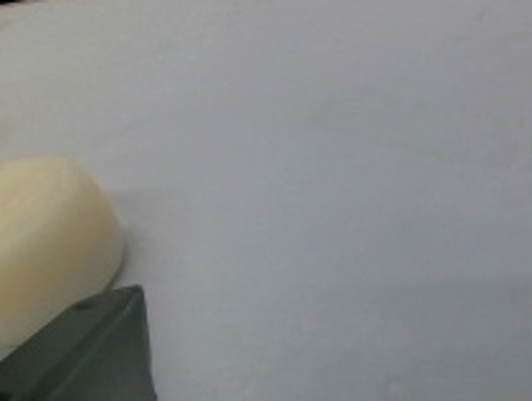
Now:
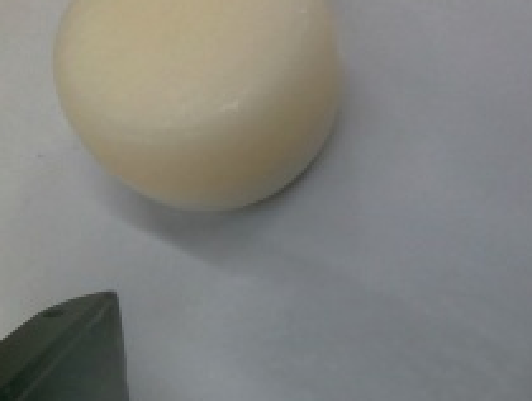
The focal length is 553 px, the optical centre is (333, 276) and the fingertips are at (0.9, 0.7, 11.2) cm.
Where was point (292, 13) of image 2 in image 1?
[63, 177]
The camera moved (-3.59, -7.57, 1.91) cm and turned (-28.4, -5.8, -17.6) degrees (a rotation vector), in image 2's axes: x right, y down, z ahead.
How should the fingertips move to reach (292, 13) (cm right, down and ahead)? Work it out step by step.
Match in image 1: (63, 177)
Lens distortion: small
Without the rotation = (63, 177) rotated by (28.4, 5.8, 17.6) degrees = (162, -246)
Parallax in y = -246 - 13 = -259 px
Pixels from centre = -246 - 276 = -522 px
Depth = (focal length * move down - pixels from centre * move ahead) / parallax = (553 * (-7.57) - (-522) * 1.91) / (-259) = (-4186.21 - (-997.02)) / (-259) = -3189.19 / (-259) = 12.3 cm
Right of the camera = (x - centre x) * depth / focal length = (292 - 333) * 12.3 / 553 = -0.9 cm
Down from the camera = (y - centre y) * depth / focal length = (13 - 276) * 12.3 / 553 = -5.8 cm
Offset = (right, down, depth) - fingertips = (-0.9, -5.8, 12.3) - (0.9, 0.7, 11.2) = (-1.8, -6.5, 1.1) cm
Between the fingers? no
